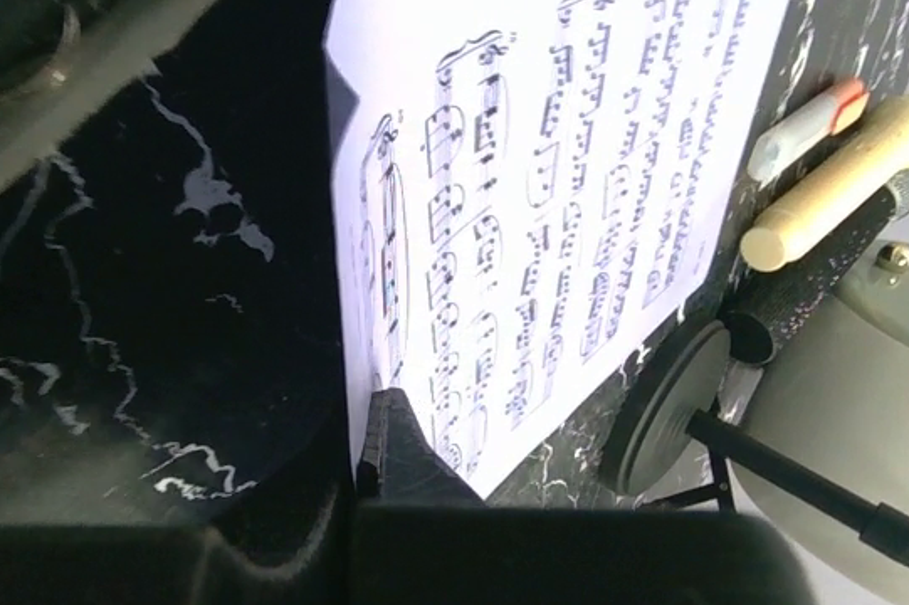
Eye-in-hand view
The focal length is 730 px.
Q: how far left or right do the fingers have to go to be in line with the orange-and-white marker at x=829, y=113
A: Around 22.3 cm right.
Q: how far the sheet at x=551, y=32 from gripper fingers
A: Looks like 9.7 cm.
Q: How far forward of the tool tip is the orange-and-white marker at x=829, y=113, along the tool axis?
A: 22.6 cm in the pointing direction.
